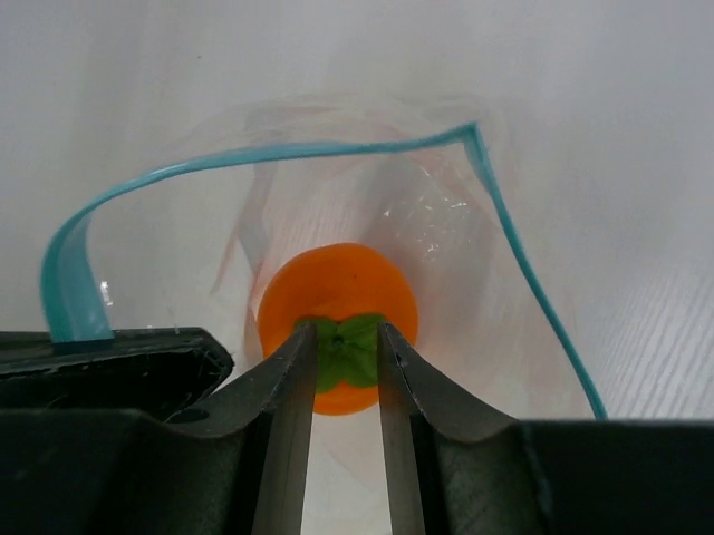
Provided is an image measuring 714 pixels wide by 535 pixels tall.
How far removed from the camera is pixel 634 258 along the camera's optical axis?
21.1 centimetres

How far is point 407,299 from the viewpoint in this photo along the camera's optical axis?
0.20 m

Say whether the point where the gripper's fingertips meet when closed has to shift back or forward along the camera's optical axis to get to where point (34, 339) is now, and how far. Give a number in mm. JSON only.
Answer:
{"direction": "back", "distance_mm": 41}

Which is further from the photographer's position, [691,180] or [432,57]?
[432,57]

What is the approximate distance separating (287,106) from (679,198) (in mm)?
219

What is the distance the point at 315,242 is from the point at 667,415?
20.3 centimetres

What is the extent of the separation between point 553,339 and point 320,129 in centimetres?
17.7

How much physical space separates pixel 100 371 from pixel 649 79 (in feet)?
0.84

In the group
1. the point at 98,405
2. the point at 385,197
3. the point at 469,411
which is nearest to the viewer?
the point at 469,411

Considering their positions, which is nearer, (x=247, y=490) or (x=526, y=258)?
(x=247, y=490)

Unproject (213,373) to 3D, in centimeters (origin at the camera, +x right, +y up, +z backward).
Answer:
(-3.8, -2.7, -11.6)

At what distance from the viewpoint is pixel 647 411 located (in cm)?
21.1

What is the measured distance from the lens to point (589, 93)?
0.22 meters

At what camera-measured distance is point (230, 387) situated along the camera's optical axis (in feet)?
0.29

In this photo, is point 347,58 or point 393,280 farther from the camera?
point 347,58

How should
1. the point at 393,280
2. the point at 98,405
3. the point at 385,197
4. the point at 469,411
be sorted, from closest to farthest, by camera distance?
1. the point at 469,411
2. the point at 98,405
3. the point at 393,280
4. the point at 385,197

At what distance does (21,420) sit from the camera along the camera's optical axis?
34 millimetres

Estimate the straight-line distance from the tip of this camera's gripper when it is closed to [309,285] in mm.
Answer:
41

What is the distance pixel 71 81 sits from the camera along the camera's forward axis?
33.4 cm

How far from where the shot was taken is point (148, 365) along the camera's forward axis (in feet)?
0.35

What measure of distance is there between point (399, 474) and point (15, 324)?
0.41 m

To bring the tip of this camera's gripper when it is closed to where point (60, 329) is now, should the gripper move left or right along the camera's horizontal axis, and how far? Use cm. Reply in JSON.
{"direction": "left", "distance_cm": 7.3}

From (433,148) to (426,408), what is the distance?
0.625ft

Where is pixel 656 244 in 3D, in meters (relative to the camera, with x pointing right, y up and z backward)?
(0.144, 0.013, -0.208)

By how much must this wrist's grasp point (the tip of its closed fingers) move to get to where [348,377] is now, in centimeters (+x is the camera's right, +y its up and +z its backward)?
(0.1, -2.0, -1.8)

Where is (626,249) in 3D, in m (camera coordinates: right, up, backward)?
(0.132, 0.011, -0.212)

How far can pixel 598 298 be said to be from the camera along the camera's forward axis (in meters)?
0.22
